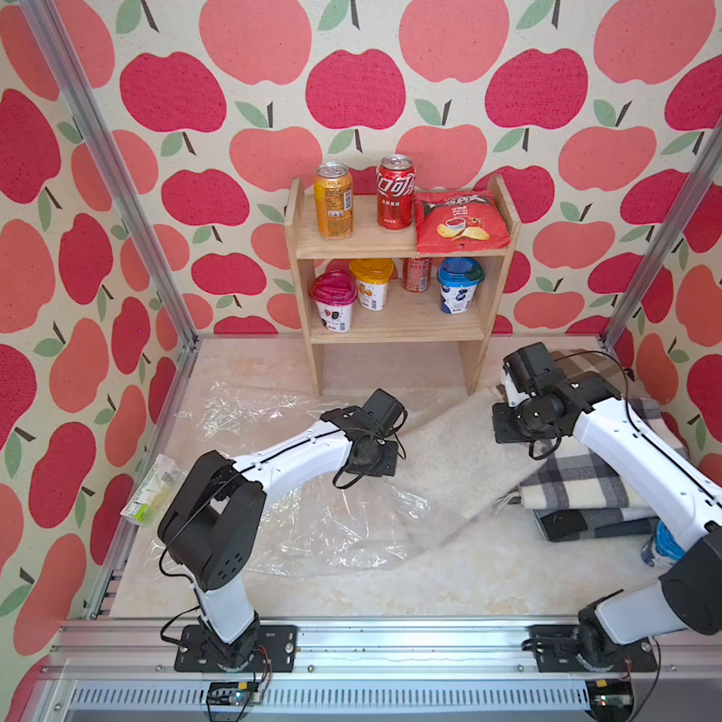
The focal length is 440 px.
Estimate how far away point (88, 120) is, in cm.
81.3
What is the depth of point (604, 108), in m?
0.84
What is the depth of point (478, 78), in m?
0.81
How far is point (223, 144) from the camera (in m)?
0.88
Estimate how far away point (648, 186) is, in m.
0.94
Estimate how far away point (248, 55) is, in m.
0.78
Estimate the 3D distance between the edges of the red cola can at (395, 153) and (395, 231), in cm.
12.5
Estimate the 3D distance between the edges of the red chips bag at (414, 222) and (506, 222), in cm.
16.0
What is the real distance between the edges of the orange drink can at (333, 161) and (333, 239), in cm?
12.4
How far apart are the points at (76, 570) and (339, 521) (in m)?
0.49
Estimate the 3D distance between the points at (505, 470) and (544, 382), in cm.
25.4
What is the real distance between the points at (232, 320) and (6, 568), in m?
0.75
